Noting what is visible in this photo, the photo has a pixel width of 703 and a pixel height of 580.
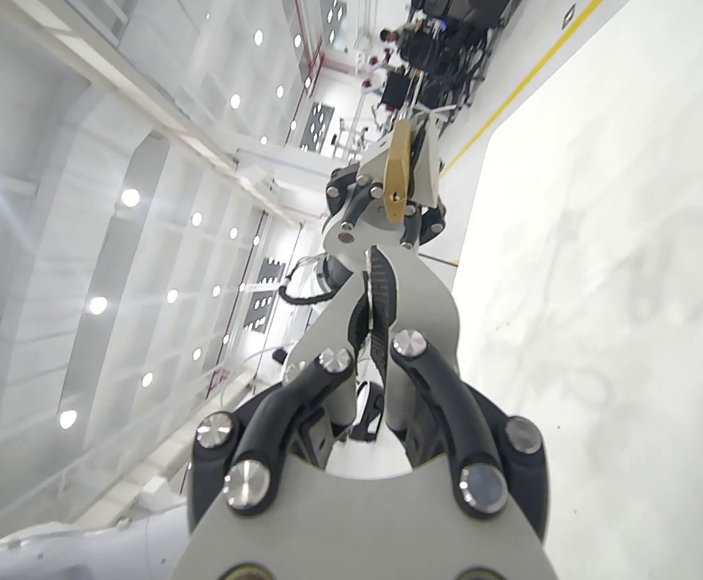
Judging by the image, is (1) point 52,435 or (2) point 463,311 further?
(1) point 52,435

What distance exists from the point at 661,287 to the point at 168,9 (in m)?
5.136

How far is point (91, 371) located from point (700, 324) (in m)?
5.097

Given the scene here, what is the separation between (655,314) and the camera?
0.652 ft

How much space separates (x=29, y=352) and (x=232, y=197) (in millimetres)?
3836

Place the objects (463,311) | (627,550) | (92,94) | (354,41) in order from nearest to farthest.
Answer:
(627,550) < (463,311) < (92,94) < (354,41)

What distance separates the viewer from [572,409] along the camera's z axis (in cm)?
25.4

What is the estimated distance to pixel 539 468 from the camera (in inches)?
2.64

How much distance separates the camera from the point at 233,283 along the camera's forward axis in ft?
21.763

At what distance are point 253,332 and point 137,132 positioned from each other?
416.7cm

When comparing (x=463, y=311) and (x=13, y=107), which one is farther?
(x=13, y=107)

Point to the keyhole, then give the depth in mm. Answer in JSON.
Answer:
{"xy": [396, 198], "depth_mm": 182}

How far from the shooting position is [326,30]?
6.238 m

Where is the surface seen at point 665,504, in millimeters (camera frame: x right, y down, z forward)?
(171, 118, 163)

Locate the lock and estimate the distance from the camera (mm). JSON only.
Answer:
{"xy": [397, 172], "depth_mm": 171}

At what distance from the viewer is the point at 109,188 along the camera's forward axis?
339.8 cm

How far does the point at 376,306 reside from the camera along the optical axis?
10.7cm

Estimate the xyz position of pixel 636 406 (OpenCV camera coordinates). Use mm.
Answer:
(183, 75, 199)

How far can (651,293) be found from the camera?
20.5cm
